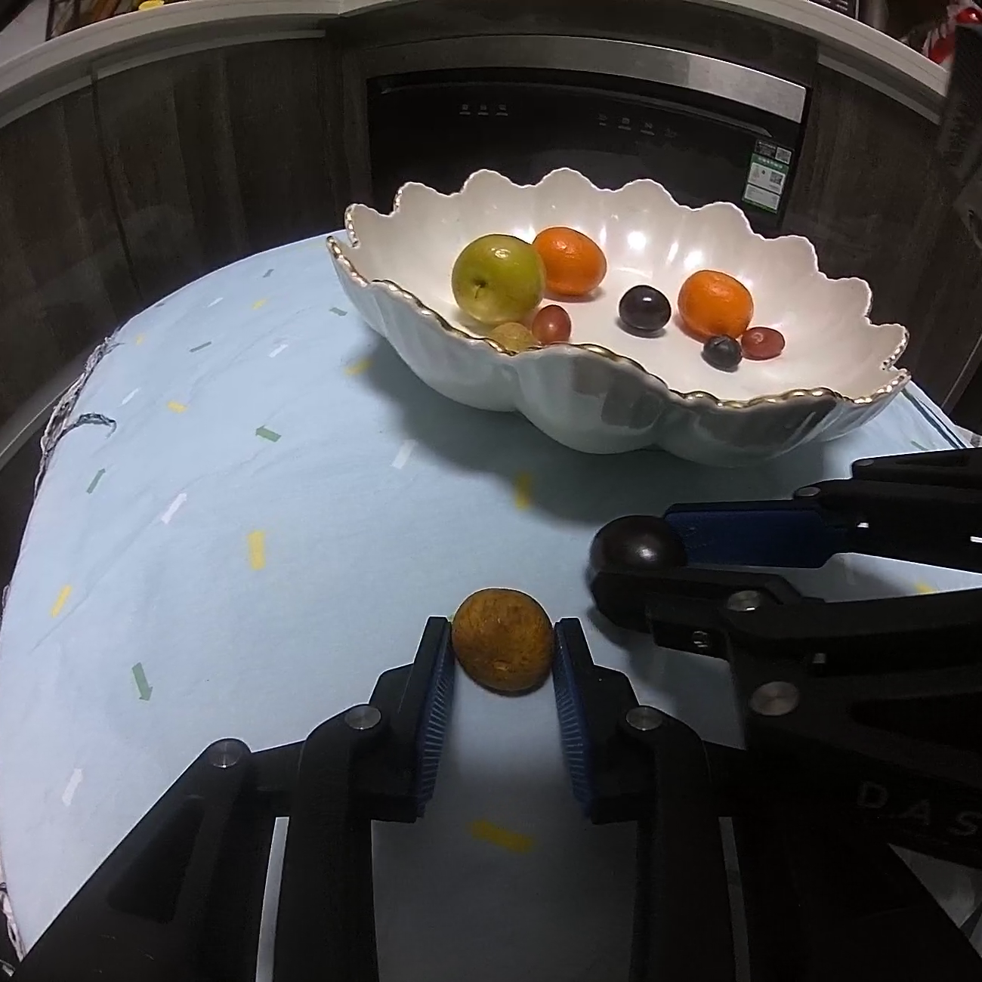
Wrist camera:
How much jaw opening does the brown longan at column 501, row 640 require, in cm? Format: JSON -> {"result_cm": 2.5}
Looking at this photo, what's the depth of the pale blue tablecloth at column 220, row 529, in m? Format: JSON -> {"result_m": 0.146}
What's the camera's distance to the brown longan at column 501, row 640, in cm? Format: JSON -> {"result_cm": 10.7}
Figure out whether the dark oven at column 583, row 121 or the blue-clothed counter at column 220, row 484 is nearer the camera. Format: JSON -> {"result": "blue-clothed counter"}
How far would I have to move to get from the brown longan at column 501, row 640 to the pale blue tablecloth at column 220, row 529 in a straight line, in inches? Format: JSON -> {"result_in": 4.4}
